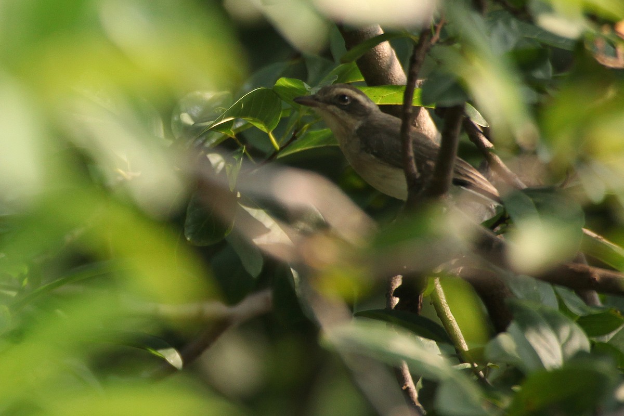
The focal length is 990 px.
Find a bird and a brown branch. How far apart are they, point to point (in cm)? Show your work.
Bird: pixel (383, 143), depth ≈ 60.8 cm
Brown branch: pixel (213, 328), depth ≈ 61.8 cm
Gap in the image plane ≈ 15.5 cm
Depth gap = 61.8 − 60.8 = 1.0 cm
Distance = √(gap in the image plane² + depth gap²) = √(15.5² + 1.0²) = 15.5 cm
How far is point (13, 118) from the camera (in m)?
0.258
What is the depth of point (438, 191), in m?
0.395
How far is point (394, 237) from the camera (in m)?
0.303
